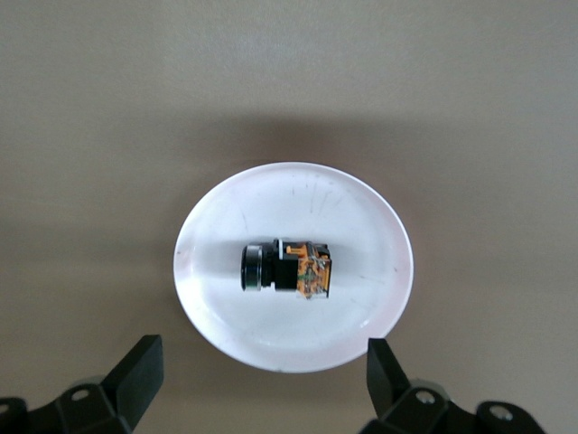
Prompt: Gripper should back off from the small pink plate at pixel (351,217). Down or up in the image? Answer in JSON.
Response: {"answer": "down"}

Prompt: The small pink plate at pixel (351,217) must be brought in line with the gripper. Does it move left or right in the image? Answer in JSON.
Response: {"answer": "left"}

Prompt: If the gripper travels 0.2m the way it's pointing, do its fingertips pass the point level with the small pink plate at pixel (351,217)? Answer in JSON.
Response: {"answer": true}

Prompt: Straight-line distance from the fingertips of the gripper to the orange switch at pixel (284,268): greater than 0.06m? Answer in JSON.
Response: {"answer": true}

